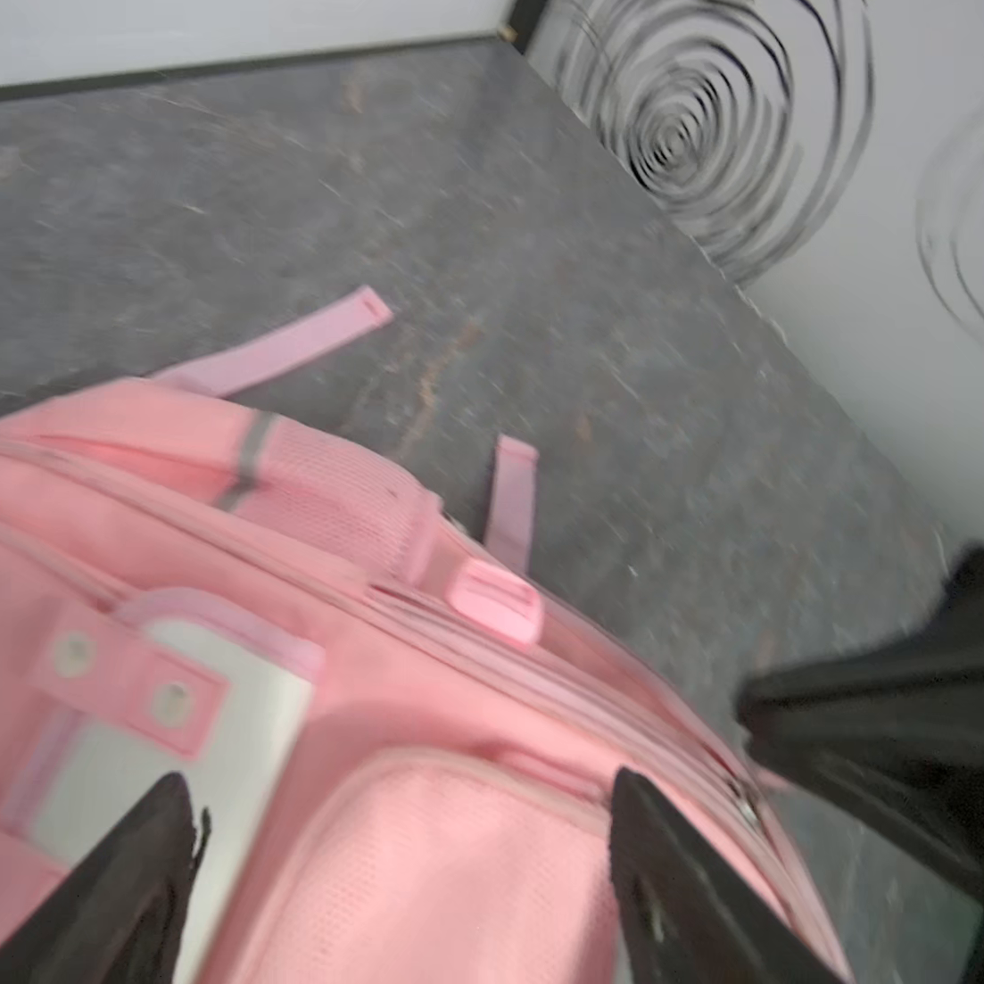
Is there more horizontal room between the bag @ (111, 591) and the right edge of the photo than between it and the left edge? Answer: yes
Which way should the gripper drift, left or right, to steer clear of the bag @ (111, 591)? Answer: right
